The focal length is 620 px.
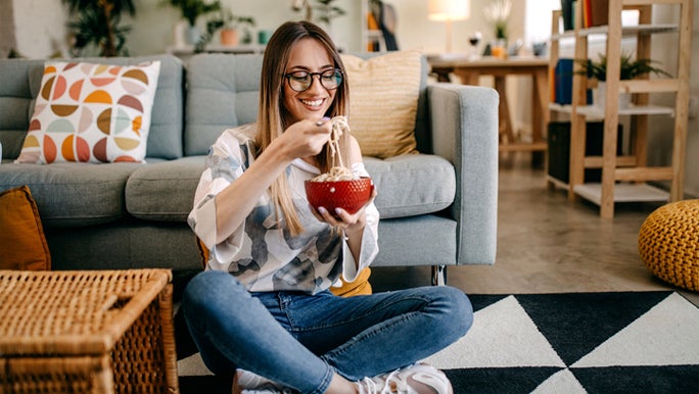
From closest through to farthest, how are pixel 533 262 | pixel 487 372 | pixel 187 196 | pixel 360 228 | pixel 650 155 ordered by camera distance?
pixel 360 228 < pixel 487 372 < pixel 187 196 < pixel 533 262 < pixel 650 155

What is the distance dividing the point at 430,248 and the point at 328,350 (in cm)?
73

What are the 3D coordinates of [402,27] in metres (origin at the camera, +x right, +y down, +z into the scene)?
(0.62, -2.01, 7.36)

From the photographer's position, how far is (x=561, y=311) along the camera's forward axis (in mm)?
1938

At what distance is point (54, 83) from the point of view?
2432 millimetres

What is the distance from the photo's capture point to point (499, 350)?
1.67m

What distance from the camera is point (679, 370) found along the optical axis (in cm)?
153

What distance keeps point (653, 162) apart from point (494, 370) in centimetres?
273

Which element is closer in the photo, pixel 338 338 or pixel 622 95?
pixel 338 338

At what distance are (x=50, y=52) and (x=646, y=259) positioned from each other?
17.5 feet

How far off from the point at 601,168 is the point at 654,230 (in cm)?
171

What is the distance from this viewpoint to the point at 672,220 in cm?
210

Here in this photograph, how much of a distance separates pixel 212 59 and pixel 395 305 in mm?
1692

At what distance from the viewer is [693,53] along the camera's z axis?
130 inches

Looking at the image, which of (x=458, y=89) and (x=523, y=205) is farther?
(x=523, y=205)

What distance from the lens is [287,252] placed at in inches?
52.4

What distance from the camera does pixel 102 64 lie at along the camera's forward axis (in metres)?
2.55

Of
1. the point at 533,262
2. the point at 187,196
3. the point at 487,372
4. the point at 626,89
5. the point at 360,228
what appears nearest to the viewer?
the point at 360,228

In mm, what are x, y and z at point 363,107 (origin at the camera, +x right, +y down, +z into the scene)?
(51, -333, 2320)

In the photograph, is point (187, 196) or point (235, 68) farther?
point (235, 68)

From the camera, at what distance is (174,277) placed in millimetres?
2242

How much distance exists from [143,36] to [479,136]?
220 inches

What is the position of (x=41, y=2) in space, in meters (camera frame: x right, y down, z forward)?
(-2.73, -1.72, 5.52)
